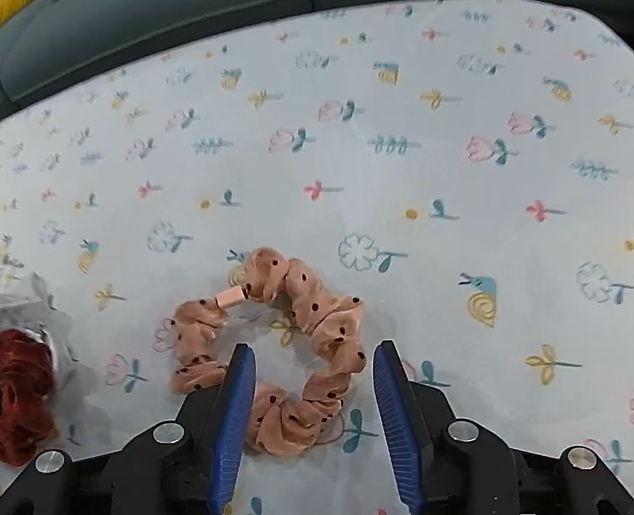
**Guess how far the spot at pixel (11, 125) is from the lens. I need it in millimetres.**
305 mm

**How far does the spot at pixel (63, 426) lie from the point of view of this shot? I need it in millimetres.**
153 mm

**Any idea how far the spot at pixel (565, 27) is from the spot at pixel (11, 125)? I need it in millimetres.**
482 mm

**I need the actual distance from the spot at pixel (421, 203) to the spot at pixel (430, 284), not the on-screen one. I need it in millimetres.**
36 mm

